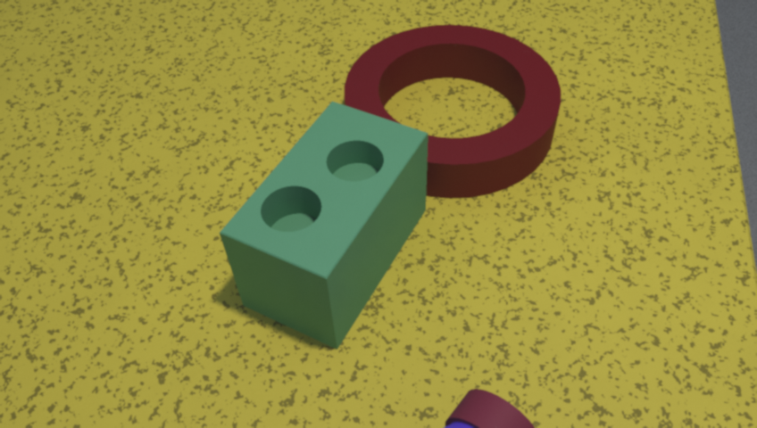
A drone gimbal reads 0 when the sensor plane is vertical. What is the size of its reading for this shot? 50°
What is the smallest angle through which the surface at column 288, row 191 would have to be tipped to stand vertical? 1°
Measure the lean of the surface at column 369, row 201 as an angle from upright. 90°
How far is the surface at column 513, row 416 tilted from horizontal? 17°
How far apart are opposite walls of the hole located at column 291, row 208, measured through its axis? 2.4 centimetres
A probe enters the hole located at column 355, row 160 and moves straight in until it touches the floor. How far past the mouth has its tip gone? 1.4 centimetres
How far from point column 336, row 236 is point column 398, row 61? 15.2 centimetres
